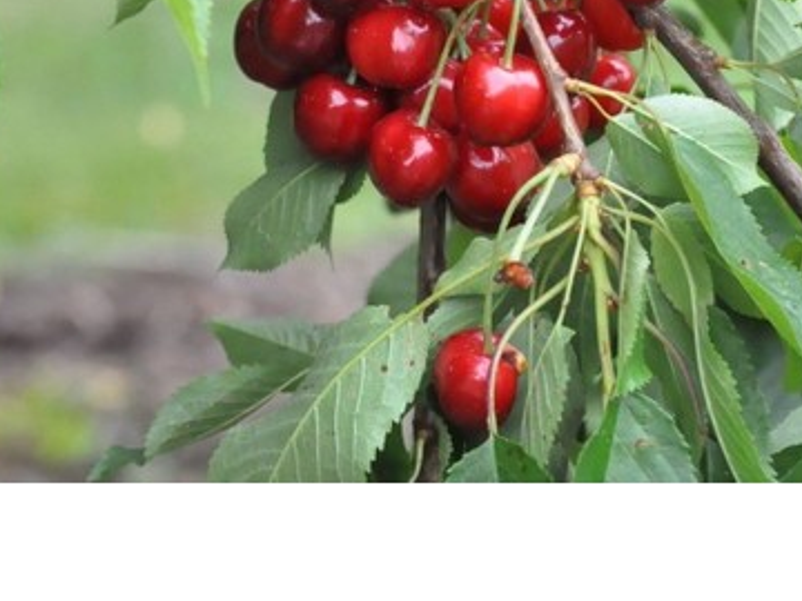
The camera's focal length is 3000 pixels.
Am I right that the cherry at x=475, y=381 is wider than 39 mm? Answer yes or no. no
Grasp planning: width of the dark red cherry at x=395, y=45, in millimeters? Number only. 23
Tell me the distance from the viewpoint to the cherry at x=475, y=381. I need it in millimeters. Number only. 688
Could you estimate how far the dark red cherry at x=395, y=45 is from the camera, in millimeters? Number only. 708
